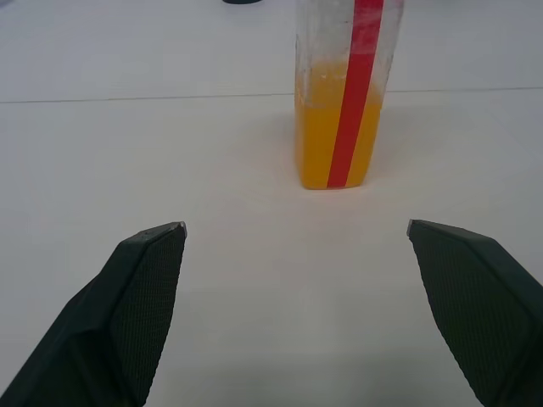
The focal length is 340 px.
The spot at (504, 315) — depth, in centimetres? Just the number.
6
Along the camera's depth axis, how much farther is the spot at (361, 154) than the spot at (113, 314), in centimetres? Just the number.
13
how far the orange drink at pixel (343, 136) from the spot at (342, 25)
(Unit: centimetres) Just the number.
6
